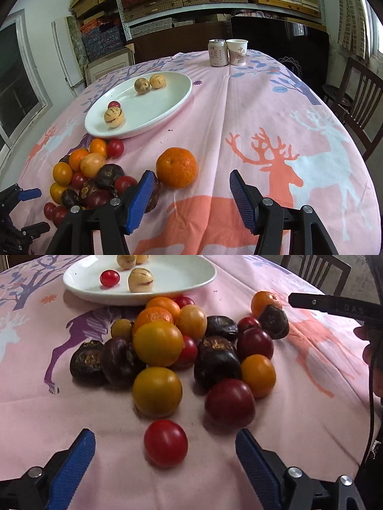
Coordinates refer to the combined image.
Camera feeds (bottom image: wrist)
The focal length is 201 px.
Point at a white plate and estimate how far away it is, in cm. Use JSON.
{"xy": [188, 272], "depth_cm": 33.9}
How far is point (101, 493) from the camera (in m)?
0.113
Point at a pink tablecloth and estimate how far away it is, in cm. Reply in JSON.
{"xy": [5, 412], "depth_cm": 14.4}
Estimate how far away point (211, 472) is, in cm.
12.5
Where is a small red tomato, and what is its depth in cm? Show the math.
Location: (165, 443)
Edges: (144, 446), (188, 441)
Span in the image = √((188 - 144)² + (446 - 441)²) = 44 px
Real span ≈ 2.8 cm
Distance = focal length × real span / span in the image = 201 × 2.8 / 44 = 12.8 cm
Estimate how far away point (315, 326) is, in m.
0.258
